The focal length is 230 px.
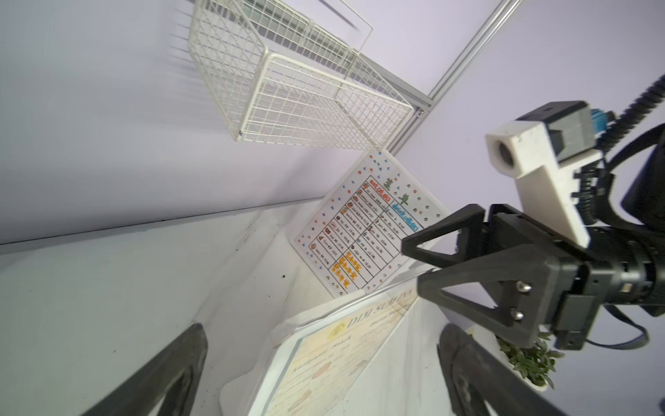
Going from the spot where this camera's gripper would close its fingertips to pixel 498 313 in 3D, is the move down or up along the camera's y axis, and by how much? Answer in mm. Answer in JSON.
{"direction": "down", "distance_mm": 24}

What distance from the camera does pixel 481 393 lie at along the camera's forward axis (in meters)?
0.072

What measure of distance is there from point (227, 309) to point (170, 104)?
32.0cm

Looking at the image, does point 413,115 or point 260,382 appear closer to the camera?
point 260,382

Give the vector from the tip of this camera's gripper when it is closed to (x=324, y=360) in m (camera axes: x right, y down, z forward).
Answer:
(-0.003, 0.081, 0.115)

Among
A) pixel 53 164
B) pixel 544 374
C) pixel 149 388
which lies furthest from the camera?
pixel 544 374

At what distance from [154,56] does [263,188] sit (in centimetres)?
34.0

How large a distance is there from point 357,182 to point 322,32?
0.882 feet

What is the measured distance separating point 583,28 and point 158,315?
1.021 metres

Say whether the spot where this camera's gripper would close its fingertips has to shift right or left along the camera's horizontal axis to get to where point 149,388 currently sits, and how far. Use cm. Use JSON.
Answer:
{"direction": "left", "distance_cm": 5.0}

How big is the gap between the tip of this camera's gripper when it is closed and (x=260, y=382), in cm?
9.1

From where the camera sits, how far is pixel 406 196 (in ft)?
1.583

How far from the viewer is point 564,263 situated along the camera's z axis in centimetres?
14.1

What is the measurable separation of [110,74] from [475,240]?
0.429 meters

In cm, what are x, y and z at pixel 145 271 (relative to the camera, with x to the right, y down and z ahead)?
(-30.0, 10.3, 38.3)

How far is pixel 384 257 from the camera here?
1.664ft

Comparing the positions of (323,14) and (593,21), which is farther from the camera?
(593,21)

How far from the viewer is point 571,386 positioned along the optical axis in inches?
24.16

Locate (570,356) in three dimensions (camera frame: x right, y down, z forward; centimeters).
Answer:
(63.8, 37.3, 60.8)

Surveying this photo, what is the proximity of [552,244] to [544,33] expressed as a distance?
71.0cm

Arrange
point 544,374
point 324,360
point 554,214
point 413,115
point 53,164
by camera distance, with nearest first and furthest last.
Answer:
point 554,214 → point 324,360 → point 53,164 → point 544,374 → point 413,115

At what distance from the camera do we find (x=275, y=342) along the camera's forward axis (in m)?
0.141

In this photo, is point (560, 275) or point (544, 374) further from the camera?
point (544, 374)

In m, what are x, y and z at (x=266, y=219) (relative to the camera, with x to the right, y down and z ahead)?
(-0.155, 0.036, 0.598)

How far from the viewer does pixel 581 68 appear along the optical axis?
1.788 feet

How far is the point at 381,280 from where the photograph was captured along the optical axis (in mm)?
514

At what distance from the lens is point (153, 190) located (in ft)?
1.349
